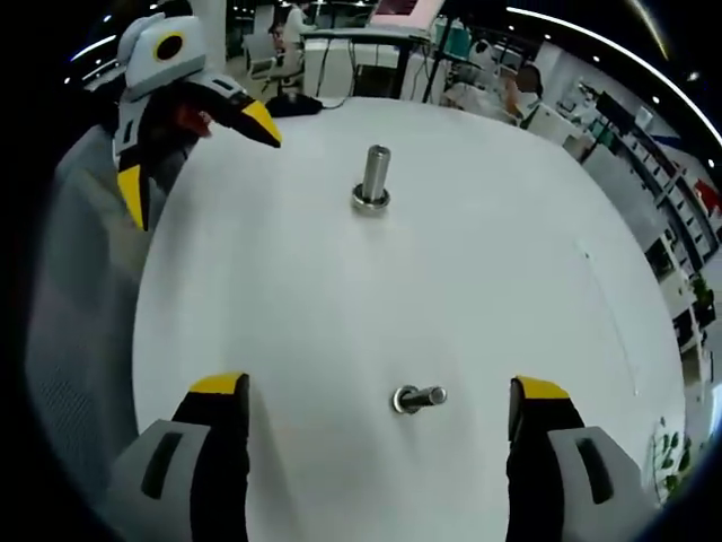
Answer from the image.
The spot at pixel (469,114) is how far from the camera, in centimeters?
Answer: Roughly 50.3 cm from the viewpoint.
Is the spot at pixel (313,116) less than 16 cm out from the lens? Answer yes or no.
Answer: no
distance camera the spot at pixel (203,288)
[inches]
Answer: Maybe 6.5 in.
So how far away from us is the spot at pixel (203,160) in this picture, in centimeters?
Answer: Close to 25.5 cm.
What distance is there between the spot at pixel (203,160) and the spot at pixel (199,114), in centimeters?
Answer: They're about 11.7 cm apart.
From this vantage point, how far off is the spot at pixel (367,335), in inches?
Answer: I'd estimate 6.6 in.
